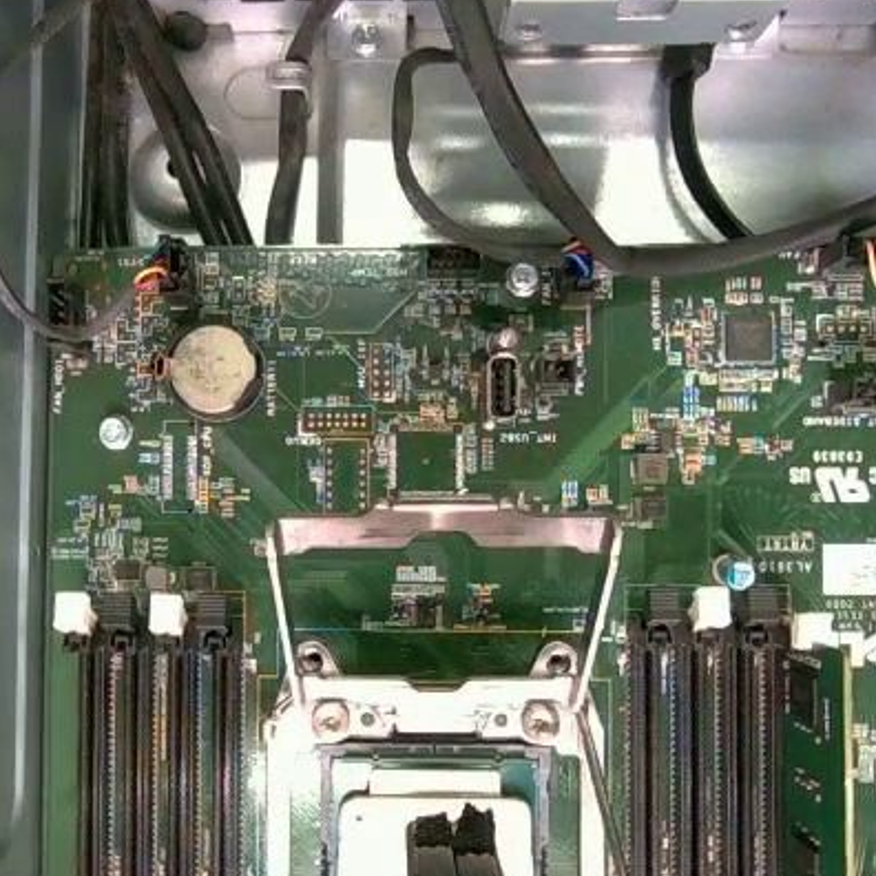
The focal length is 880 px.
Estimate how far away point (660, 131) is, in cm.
21.6
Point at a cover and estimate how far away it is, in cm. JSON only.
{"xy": [439, 529], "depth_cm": 19.7}
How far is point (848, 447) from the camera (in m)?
0.198
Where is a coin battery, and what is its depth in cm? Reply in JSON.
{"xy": [213, 370], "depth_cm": 19.8}
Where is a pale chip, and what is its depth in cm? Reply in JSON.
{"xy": [383, 854], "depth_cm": 18.7}
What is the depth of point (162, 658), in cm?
19.7
